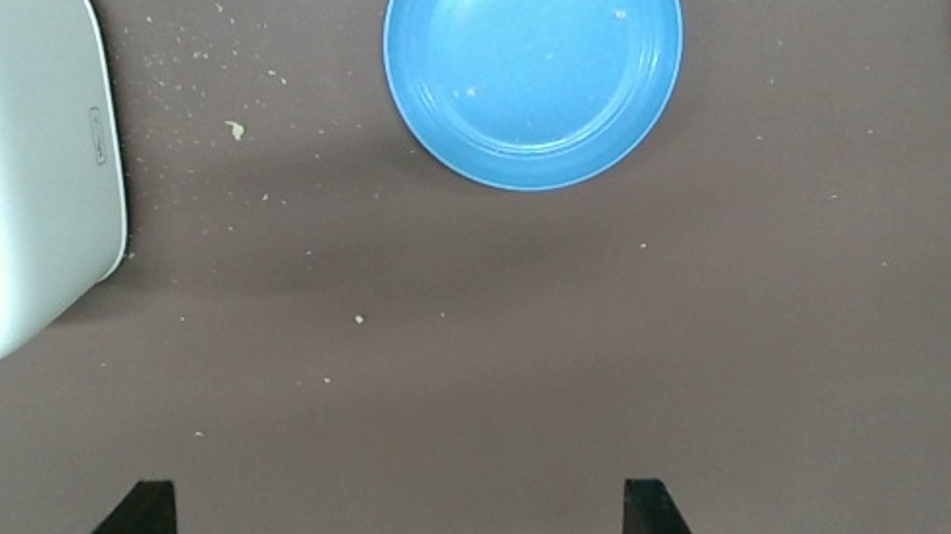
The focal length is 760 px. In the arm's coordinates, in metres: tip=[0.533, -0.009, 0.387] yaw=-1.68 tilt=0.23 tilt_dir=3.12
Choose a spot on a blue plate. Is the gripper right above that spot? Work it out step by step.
Blue plate: pixel (533, 38)
Going straight down, the gripper lands at: (423, 128)
Offset right in the image ≈ 0.076 m
Offset up in the image ≈ 0.059 m
Image right, in the arm's axes = (cos(yaw), sin(yaw)) = (cos(-1.68), sin(-1.68)) = (-0.109, -0.994)
Image up, in the arm's axes = (-sin(yaw), cos(yaw)) = (0.994, -0.109)
Move = offset right * image right + offset up * image up = 0.076 * (-0.109, -0.994) + 0.059 * (0.994, -0.109) = (0.050, -0.082) m
New position = tip + move = (0.533, -0.009) + (0.050, -0.082) = (0.583, -0.091) m
Length of the move = sqrt(0.050^2 + (-0.082)^2) = 0.096 m
Lined up (within 0.02 m)? 0.096 >= 0.02, so no
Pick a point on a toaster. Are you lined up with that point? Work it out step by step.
Toaster: pixel (34, 143)
Going straight down, the gripper lands at: (423, 128)
Offset right in the image ≈ -0.208 m
Offset up in the image ≈ 0.020 m
Image right, in the arm's axes = (cos(yaw), sin(yaw)) = (cos(-1.68), sin(-1.68)) = (-0.109, -0.994)
Image up, in the arm's axes = (-sin(yaw), cos(yaw)) = (0.994, -0.109)
Move = offset right * image right + offset up * image up = -0.208 * (-0.109, -0.994) + 0.020 * (0.994, -0.109) = (0.043, 0.205) m
New position = tip + move = (0.533, -0.009) + (0.043, 0.205) = (0.576, 0.196) m
Length of the move = sqrt(0.043^2 + 0.205^2) = 0.209 m
Lined up (within 0.02 m)? 0.209 >= 0.02, so no
